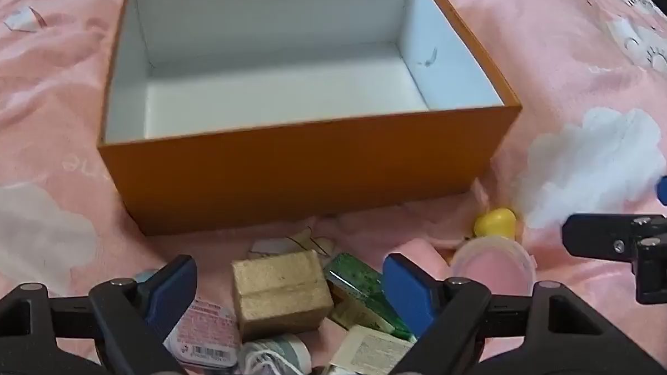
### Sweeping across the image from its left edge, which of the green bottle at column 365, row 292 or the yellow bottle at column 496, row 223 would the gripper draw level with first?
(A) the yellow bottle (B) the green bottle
(B)

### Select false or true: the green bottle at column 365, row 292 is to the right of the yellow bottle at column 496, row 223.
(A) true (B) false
(B)

